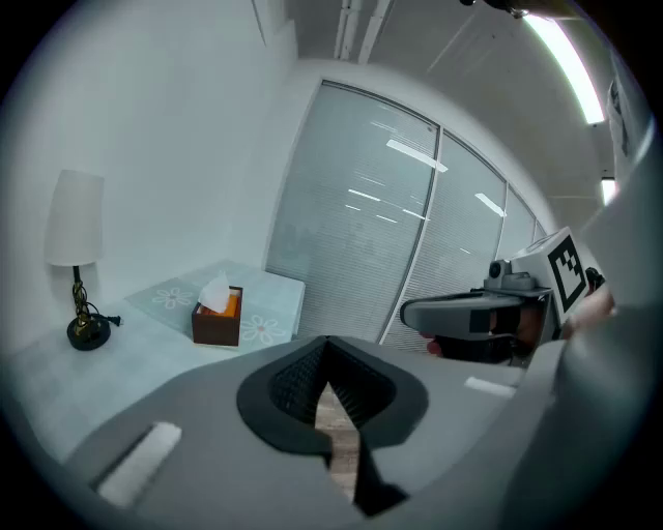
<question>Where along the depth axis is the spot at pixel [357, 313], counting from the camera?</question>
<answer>approx. 122.2 cm</answer>
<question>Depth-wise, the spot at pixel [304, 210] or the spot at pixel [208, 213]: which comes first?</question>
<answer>the spot at pixel [208, 213]</answer>
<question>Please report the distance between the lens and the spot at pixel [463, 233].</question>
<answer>approx. 116.7 cm</answer>
